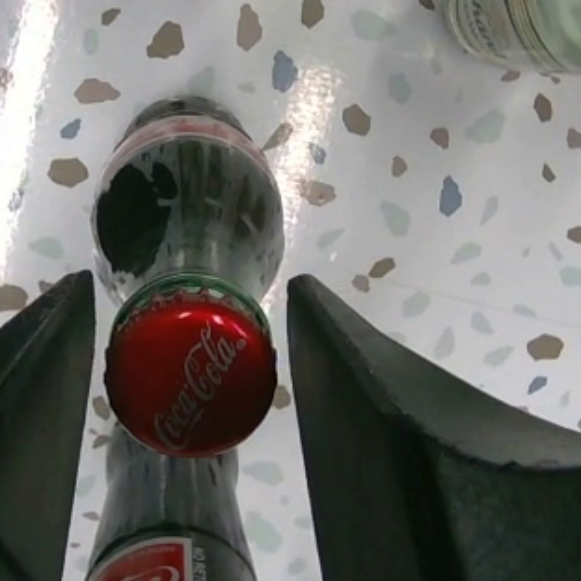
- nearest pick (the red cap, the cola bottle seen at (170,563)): the red cap
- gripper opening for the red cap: 27 mm
